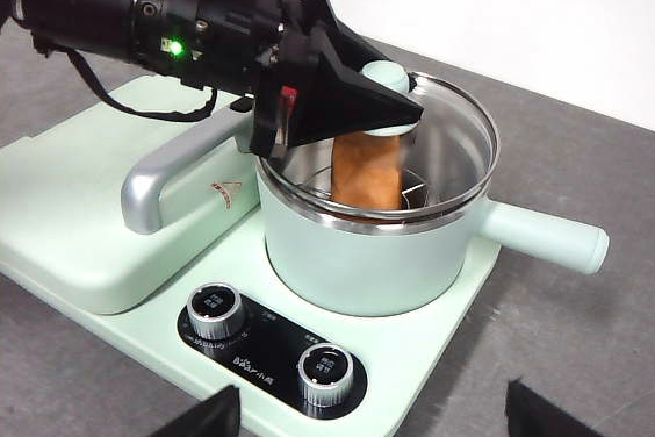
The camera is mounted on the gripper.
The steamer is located 0.192 metres from the end effector's fingertips.
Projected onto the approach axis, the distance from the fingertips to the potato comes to 0.233 metres.
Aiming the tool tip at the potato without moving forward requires 0.002 metres left and 0.012 metres up.
